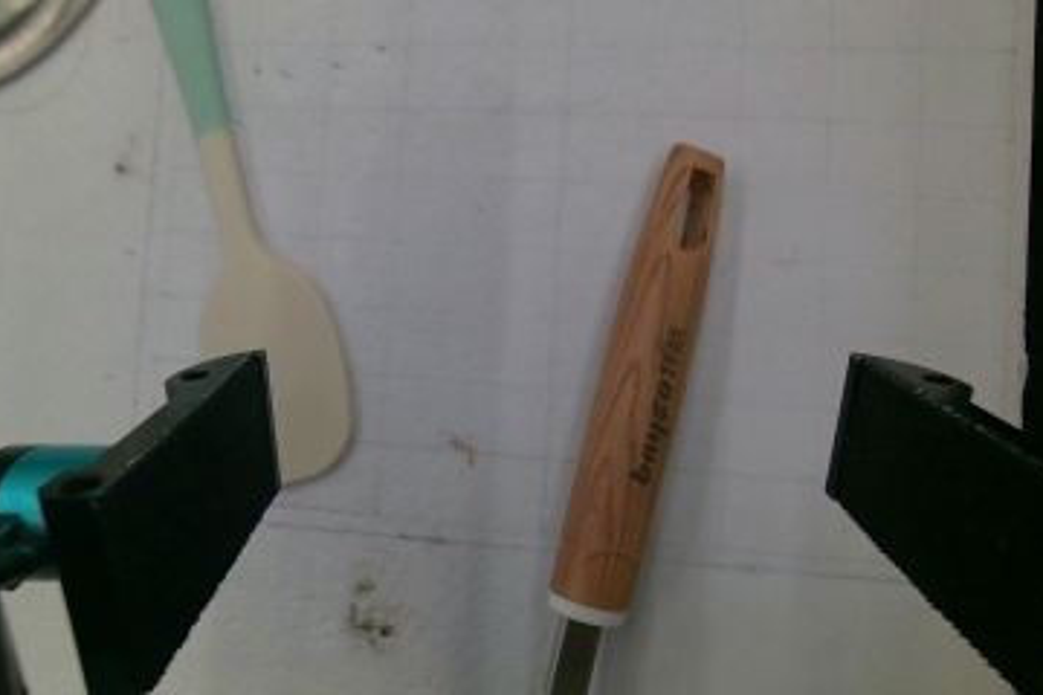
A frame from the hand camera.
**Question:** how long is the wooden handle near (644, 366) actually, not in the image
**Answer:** Probably 12.0cm.

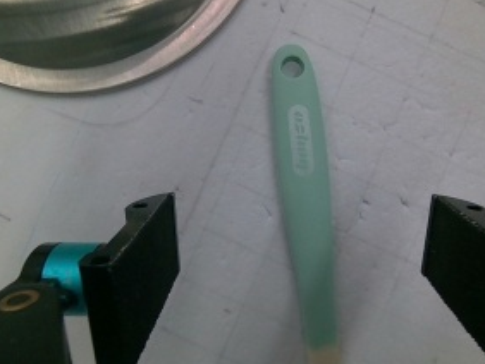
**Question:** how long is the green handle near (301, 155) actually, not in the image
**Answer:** Probably 10.9cm.

